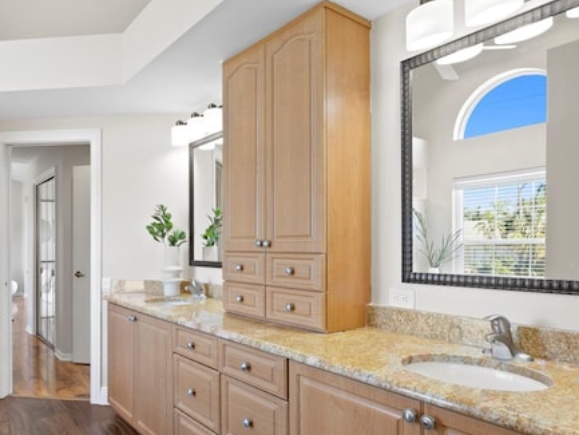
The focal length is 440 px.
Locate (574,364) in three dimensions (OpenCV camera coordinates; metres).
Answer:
(0.88, 0.46, 1.41)

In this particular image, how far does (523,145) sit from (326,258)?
82 cm

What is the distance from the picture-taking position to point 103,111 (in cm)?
342

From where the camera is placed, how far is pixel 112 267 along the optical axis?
11.2ft

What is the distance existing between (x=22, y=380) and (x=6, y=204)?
1633mm

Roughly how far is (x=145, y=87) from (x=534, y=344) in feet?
8.52

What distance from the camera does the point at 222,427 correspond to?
6.29 ft

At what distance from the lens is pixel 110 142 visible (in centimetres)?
350

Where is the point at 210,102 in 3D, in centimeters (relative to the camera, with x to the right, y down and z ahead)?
(-58, -82, 321)

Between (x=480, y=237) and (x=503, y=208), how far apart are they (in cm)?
13

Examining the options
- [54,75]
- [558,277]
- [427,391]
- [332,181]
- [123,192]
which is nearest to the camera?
[427,391]

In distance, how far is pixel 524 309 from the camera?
1571mm

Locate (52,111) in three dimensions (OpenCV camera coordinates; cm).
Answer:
(-185, -82, 339)

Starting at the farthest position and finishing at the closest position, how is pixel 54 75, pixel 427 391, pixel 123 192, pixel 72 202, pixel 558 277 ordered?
pixel 72 202, pixel 123 192, pixel 54 75, pixel 558 277, pixel 427 391

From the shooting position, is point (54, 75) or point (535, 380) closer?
point (535, 380)

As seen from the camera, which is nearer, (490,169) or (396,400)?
(396,400)

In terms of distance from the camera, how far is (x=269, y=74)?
7.09 feet

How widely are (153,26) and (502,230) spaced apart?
2.07 meters

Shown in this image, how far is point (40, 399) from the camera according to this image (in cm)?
338

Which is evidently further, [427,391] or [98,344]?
[98,344]

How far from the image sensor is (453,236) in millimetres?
1799

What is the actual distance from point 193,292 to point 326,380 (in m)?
1.74

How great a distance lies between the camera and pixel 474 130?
176cm
